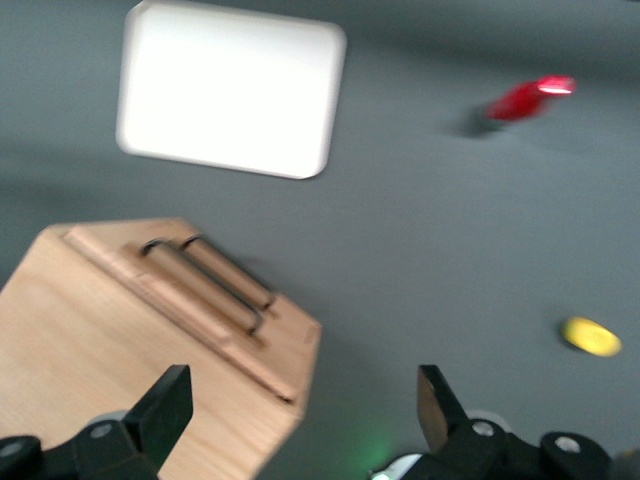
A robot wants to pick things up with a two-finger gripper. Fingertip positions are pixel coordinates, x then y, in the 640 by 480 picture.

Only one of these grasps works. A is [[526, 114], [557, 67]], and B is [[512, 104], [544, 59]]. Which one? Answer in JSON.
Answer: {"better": "A", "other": "misses"}

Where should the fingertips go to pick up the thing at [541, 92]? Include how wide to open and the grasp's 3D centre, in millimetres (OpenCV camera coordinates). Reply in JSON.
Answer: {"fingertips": [[539, 122], [543, 63]], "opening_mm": 78, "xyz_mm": [294, -201, 519]}

